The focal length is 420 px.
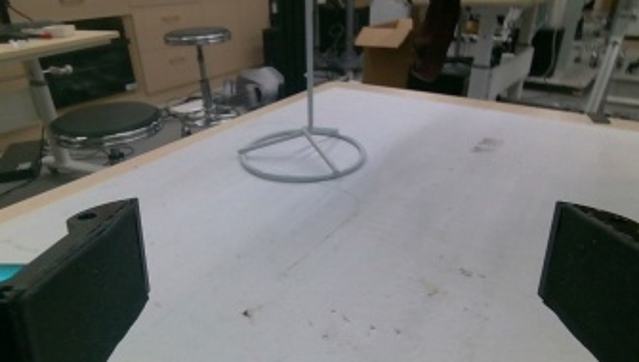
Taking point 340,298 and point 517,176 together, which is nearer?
point 340,298

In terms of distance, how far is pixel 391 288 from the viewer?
0.266m

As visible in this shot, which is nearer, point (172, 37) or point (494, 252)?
point (494, 252)

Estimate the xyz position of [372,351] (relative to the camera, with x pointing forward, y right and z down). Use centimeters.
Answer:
(22.2, 2.9, 9.2)

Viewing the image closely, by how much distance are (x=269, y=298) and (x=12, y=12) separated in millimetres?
1996

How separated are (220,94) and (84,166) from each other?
1132 millimetres

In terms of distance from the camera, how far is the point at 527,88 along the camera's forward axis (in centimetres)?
290.5

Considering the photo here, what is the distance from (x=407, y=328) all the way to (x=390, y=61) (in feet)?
7.275

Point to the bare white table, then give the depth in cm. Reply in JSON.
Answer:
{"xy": [393, 252], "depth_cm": 30.0}

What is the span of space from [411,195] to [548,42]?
3104mm

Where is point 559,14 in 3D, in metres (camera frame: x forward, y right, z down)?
(2.944, 1.652, -1.148)

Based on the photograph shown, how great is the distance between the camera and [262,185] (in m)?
0.396

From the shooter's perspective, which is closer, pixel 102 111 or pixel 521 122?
pixel 521 122

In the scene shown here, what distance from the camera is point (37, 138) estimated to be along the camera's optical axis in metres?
2.260

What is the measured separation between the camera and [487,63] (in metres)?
2.016

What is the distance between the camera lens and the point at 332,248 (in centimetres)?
30.5

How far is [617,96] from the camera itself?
285.6cm

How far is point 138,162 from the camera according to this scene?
1.539 feet
